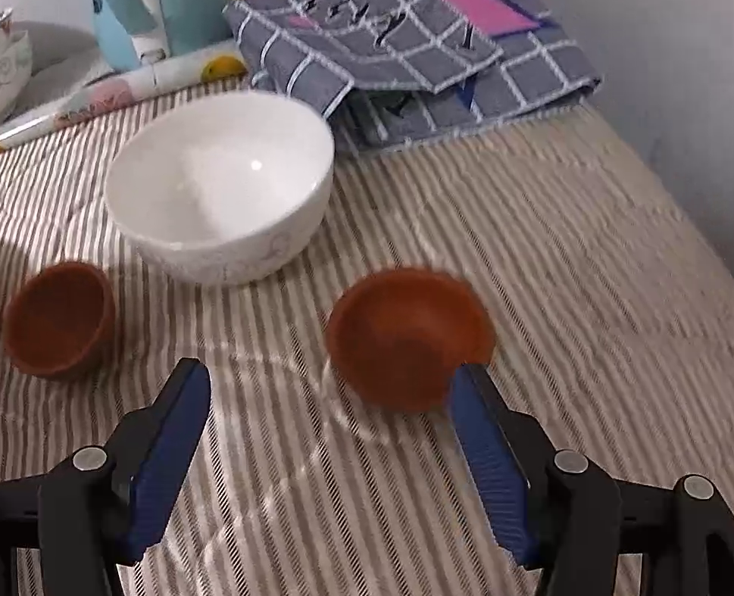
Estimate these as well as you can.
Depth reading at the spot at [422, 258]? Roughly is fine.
254 mm.
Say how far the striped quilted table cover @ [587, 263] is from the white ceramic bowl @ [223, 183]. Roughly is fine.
218 mm.
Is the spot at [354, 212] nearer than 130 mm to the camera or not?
No.
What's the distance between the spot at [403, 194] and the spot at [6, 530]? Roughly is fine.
261 mm.
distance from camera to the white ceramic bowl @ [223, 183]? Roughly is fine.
256 mm.
